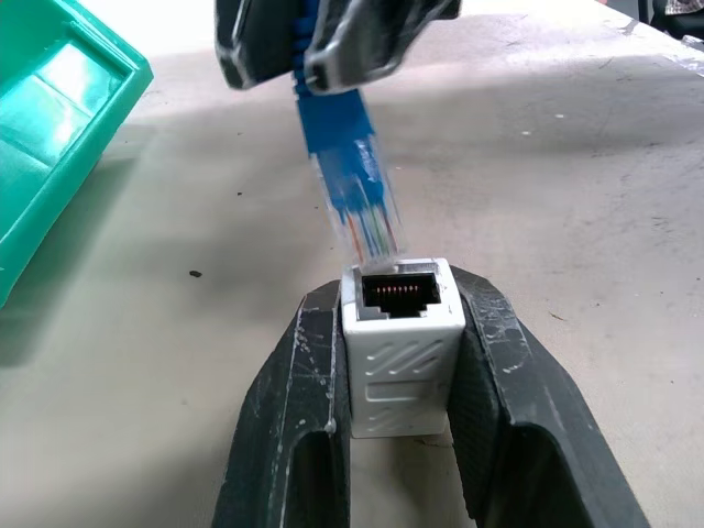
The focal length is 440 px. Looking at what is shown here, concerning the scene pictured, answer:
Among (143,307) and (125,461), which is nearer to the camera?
(125,461)

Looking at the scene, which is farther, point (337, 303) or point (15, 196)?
point (15, 196)

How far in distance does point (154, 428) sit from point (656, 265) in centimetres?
13.3

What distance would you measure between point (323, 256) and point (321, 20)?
0.073 meters

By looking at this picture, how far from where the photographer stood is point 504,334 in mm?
68

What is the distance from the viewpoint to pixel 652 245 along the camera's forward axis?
0.404 feet

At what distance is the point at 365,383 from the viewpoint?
0.256 feet

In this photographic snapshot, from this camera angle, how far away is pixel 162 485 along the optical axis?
8.6 cm

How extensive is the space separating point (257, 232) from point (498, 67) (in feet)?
0.529

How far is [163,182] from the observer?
0.554 ft

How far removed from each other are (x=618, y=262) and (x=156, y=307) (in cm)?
12.9

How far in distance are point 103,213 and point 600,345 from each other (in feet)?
0.535

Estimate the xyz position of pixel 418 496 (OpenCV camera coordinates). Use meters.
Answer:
(0.013, 0.045, 0.084)

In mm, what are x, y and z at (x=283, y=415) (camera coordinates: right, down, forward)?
(-10, 21, 60)

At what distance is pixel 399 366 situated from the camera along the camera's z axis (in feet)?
0.248

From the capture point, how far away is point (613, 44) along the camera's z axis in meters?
0.238

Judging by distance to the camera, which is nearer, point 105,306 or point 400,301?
point 400,301

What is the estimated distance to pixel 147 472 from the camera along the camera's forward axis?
8.8 cm

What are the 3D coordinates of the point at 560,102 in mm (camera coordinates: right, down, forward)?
(92, -72, 191)

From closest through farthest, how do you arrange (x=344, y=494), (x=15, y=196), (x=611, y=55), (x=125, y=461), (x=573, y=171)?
(x=344, y=494) → (x=125, y=461) → (x=15, y=196) → (x=573, y=171) → (x=611, y=55)

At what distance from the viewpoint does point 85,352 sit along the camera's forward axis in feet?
0.365

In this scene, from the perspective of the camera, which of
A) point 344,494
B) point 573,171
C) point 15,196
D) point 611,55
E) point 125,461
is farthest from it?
point 611,55

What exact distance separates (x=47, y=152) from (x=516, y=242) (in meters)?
0.142
